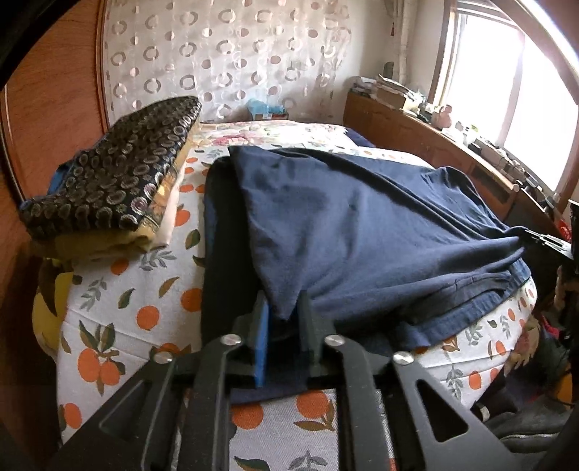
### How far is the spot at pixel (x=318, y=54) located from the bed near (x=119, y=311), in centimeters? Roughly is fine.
Just about 225 cm.

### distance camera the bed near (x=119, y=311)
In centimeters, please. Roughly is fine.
The camera is 14 cm from the bed near (x=119, y=311).

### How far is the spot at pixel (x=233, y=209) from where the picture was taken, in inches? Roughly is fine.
9 in or so.

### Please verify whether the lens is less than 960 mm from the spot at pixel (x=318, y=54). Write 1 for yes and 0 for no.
0

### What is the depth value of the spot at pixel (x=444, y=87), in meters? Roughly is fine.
It's 1.23 m away.

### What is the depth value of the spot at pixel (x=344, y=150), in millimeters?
That's 401 mm.

